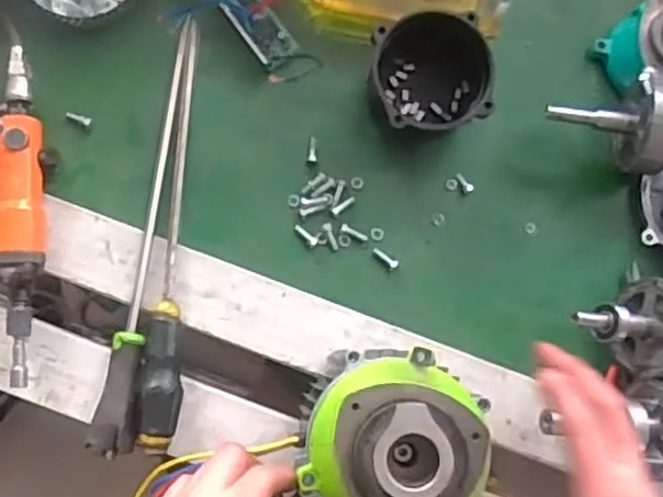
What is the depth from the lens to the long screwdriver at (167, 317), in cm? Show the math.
Edge pixels: (197, 23), (145, 448)
Physical size across the line of sight ≈ 35.1 cm
Size in pixels = √((197 − 145)² + (448 − 23)²) = 428 px
Focal length ≈ 730 px
Depth = focal length × physical size ÷ size in pixels = 730 × 35.1 ÷ 428 = 59.9 cm
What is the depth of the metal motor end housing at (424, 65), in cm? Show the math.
Edge pixels: (370, 73), (494, 73)
Physical size across the line of sight ≈ 10.3 cm
Size in pixels = 494 − 370 = 124 px
Depth = focal length × physical size ÷ size in pixels = 730 × 10.3 ÷ 124 = 60.6 cm
